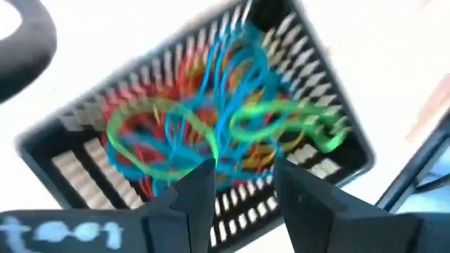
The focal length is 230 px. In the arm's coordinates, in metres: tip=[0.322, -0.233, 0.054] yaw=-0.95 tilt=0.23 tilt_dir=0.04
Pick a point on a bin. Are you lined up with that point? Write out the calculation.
Bin: at (211, 133)
Where the gripper would land: (234, 148)
Offset right in the image ≈ -0.015 m
Offset up in the image ≈ 0.010 m
Image right, in the arm's axes = (cos(yaw), sin(yaw)) = (cos(-0.95), sin(-0.95)) = (0.582, -0.813)
Image up, in the arm's axes = (-sin(yaw), cos(yaw)) = (0.813, 0.582)
Move = offset right × image right + offset up × image up = -0.015 × (0.582, -0.813) + 0.010 × (0.813, 0.582) = (-0.001, 0.018) m
Target = tip + move = (0.322, -0.233) + (-0.001, 0.018) = (0.321, -0.215) m
Length of the move = √((-0.001)² + 0.018²) = 0.018 m
Lined up (within 0.02 m)? 0.018 < 0.02, so yes
